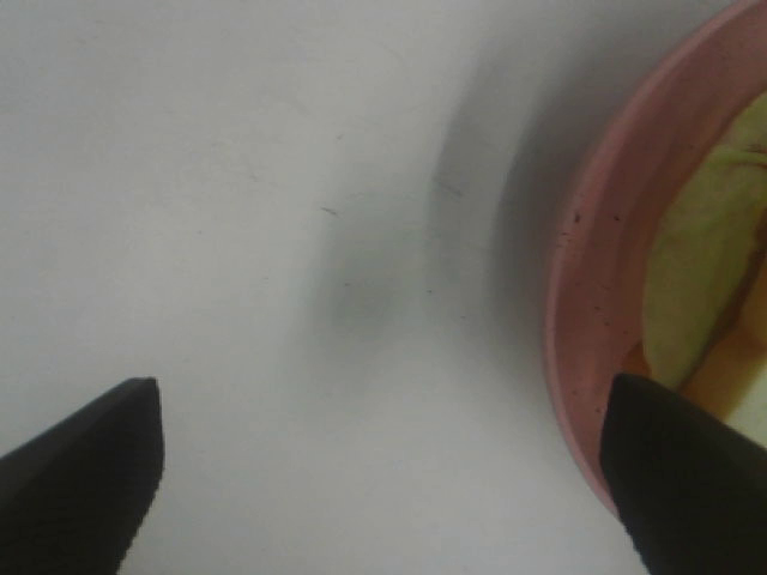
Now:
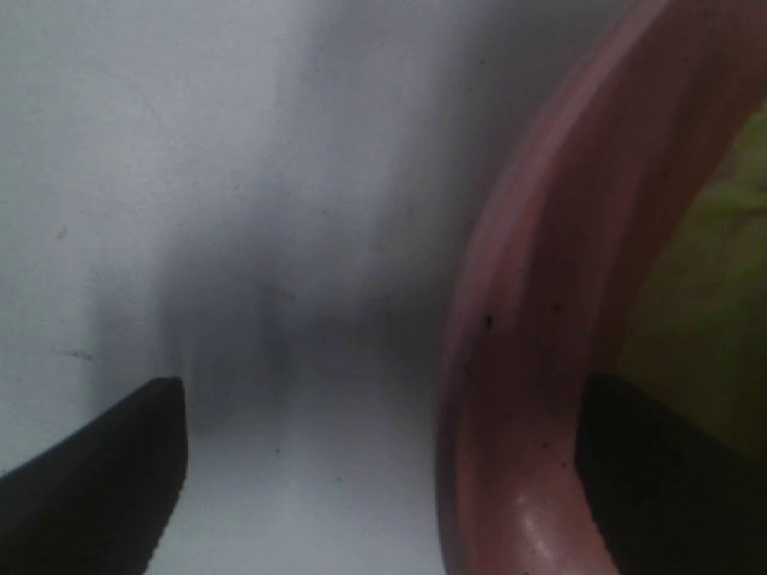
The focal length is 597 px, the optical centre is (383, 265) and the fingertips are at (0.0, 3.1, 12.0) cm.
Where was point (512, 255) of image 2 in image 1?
[596, 181]
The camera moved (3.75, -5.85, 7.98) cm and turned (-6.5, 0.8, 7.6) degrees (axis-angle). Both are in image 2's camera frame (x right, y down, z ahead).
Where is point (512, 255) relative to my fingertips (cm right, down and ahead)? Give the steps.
In image 1: (596, 181)
Lens distortion: small
With the camera's turn undone = (596, 181) rotated by (6.5, -0.8, -7.6) degrees = (574, 83)
Parallax in y = 83 − 255 = -172 px
Pixels from centre = 83 − 265 = -182 px
Depth = (focal length × move down − pixels from centre × move ahead) / parallax = (597 × (-5.85) − (-182) × 7.98) / (-172) = (-3492.45 − (-1452.36)) / (-172) = -2040.09 / (-172) = 11.9 cm
Right of the camera = (x − centre x) × depth / focal length = (512 − 383) × 11.9 / 597 = 2.6 cm
Down from the camera = (y − centre y) × depth / focal length = (255 − 265) × 11.9 / 597 = -0.2 cm
From the fingertips = (right, down, depth) − fingertips = (2.6, -0.2, 11.9) − (0.0, 3.1, 12.0) = (2.6, -3.3, -0.1) cm
Is that point where the fingertips would close? no
